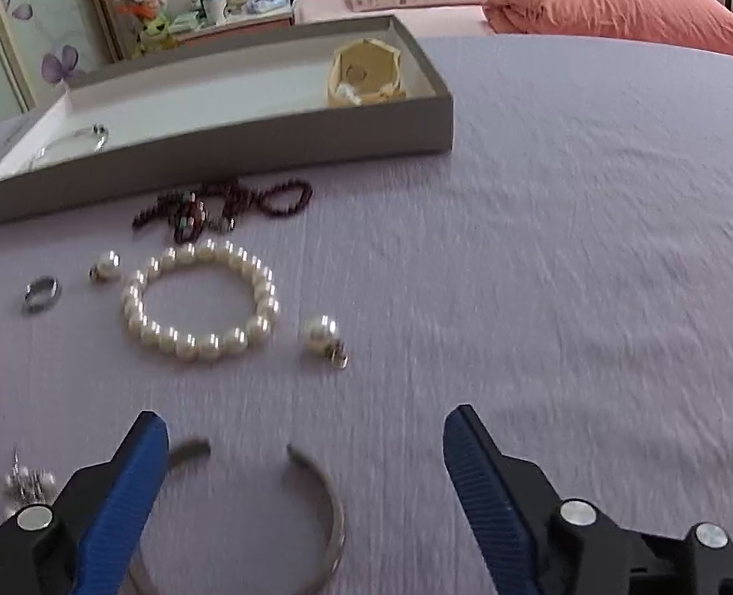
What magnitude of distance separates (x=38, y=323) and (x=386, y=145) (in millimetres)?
197

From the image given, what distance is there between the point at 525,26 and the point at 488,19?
0.272 m

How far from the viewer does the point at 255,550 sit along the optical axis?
0.407 feet

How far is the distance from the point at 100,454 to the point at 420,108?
213mm

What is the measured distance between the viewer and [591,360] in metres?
0.161

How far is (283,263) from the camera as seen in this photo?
0.208 meters

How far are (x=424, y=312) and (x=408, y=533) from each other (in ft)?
0.271

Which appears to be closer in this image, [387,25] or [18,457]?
[18,457]

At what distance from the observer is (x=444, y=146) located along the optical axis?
25.8 cm

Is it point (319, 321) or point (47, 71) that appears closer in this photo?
point (319, 321)

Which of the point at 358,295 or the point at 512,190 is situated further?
the point at 512,190

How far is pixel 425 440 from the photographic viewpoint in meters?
0.147

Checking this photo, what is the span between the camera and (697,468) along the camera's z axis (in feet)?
0.415

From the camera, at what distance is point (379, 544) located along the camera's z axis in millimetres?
124

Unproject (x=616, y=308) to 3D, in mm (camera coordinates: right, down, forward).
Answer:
(98, 5, 176)

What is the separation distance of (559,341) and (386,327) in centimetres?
6.4

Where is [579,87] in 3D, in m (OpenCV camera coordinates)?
(0.165, -0.156, 0.326)

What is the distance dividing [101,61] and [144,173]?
6.649 feet

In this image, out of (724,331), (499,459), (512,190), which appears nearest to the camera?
(499,459)

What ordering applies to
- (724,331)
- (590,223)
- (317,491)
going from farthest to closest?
(590,223)
(724,331)
(317,491)

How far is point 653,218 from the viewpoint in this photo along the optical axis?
0.212 metres

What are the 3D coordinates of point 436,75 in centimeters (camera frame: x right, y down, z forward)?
(4.3, -12.8, 26.6)

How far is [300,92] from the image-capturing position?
33.8cm
